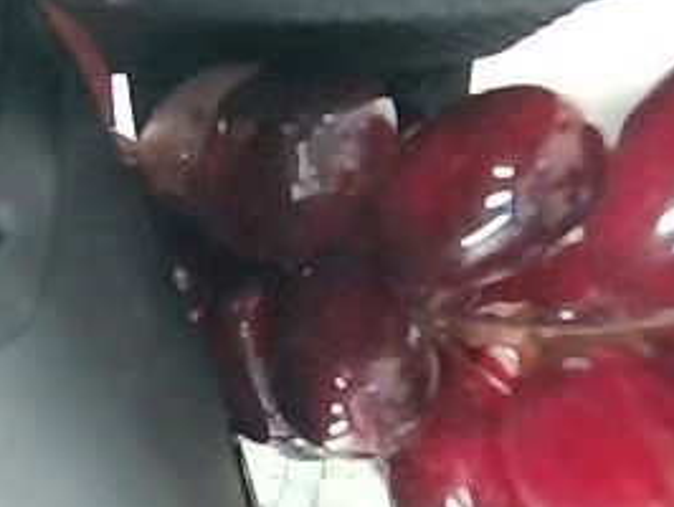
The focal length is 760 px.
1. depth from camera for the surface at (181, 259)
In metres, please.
0.093 metres.
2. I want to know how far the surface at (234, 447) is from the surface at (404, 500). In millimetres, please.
25 millimetres.
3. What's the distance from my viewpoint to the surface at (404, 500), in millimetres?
101 millimetres.
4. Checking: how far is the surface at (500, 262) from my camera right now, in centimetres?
9.9 centimetres.
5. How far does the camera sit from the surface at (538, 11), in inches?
3.1 inches.
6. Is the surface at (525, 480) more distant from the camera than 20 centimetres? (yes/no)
No.
